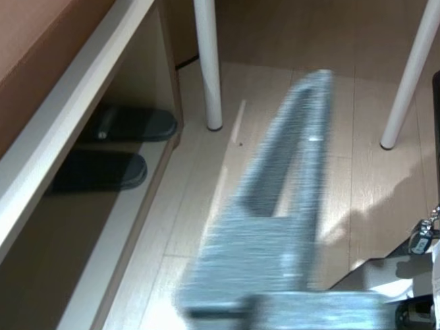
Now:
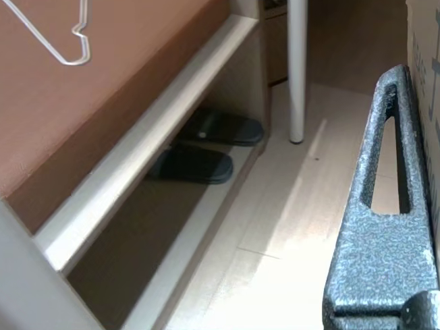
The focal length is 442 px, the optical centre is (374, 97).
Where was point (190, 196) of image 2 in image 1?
[99, 207]
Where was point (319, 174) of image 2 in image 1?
[246, 160]
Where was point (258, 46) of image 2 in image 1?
[160, 27]
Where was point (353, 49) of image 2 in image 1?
[264, 20]
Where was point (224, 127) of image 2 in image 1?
[128, 123]
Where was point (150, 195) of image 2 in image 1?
[47, 213]
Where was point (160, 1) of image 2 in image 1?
out of view
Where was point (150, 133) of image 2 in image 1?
[38, 149]
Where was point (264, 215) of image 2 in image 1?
[190, 214]
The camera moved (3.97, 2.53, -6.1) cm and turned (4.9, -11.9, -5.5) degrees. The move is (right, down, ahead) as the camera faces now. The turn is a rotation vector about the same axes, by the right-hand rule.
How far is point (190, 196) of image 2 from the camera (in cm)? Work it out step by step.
In image 1: (99, 207)
Lens distortion: small
Corrected for the turn = (99, 207) rotated by (-4.9, 11.9, 5.5) degrees = (199, 214)
Parallax in y = 214 - 196 = 18 px
Pixels from centre = 214 - 97 = 117 px
Depth = (focal length · move down - pixels from centre · move ahead) / parallax = (442 · 2.53 - 117 · (-6.1)) / 18 = (1118.26 - (-713.7)) / 18 = 1831.96 / 18 = 101.8 cm
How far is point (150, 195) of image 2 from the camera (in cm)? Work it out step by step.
In image 1: (47, 213)
Lens distortion: small
Corrected for the turn = (47, 213) rotated by (-4.9, 11.9, 5.5) degrees = (157, 213)
Parallax in y = 213 - 195 = 18 px
Pixels from centre = 213 - 97 = 116 px
Depth = (focal length · move down - pixels from centre · move ahead) / parallax = (442 · 2.53 - 116 · (-6.1)) / 18 = (1118.26 - (-707.6)) / 18 = 1825.86 / 18 = 101.4 cm
